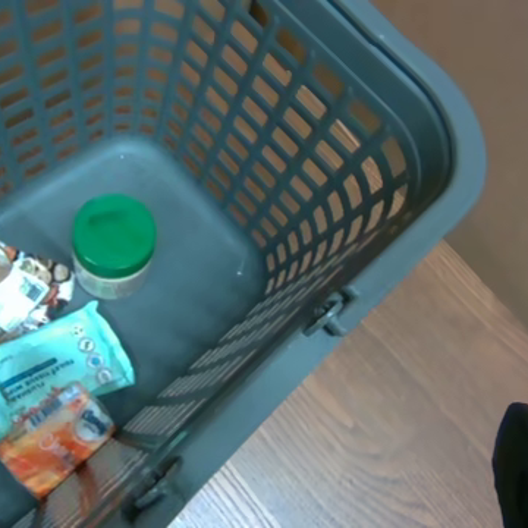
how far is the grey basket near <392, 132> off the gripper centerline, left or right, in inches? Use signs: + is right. +4.3
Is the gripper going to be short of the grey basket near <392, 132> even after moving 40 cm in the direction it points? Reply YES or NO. NO
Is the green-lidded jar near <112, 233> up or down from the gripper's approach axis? down
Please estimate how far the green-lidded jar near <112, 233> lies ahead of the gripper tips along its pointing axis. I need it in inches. 11.0
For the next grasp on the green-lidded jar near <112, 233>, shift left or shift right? left
